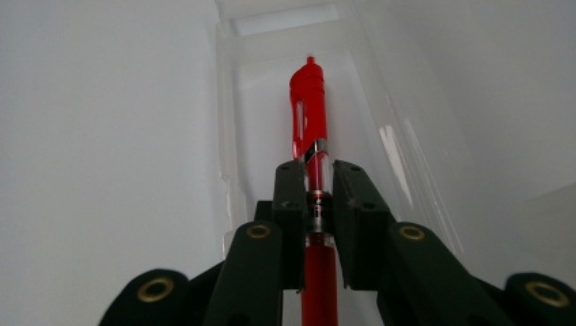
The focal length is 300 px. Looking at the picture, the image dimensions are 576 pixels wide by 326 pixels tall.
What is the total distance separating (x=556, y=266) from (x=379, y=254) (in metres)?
0.083

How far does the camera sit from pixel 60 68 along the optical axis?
175 mm

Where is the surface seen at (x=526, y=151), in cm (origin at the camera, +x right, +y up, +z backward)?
(10.3, 0.5, -12.6)

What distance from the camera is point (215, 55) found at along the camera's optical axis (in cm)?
16.8

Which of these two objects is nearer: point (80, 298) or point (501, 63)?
point (80, 298)

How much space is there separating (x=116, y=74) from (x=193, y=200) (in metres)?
0.097

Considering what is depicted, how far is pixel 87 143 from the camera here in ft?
0.490

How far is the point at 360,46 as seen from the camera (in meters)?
0.161

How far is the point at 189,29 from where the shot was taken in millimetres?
180

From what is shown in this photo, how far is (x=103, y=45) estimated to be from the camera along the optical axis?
181 millimetres

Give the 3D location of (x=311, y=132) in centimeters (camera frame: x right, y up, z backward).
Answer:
(0.9, 1.1, -10.5)

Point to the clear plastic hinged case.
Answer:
(231,136)

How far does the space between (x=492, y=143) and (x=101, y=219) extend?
177 mm

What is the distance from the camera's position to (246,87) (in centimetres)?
15.6

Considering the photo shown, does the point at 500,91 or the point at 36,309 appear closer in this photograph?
the point at 36,309

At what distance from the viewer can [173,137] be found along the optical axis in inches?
5.75

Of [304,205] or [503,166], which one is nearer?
[304,205]

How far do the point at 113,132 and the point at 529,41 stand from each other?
220 mm
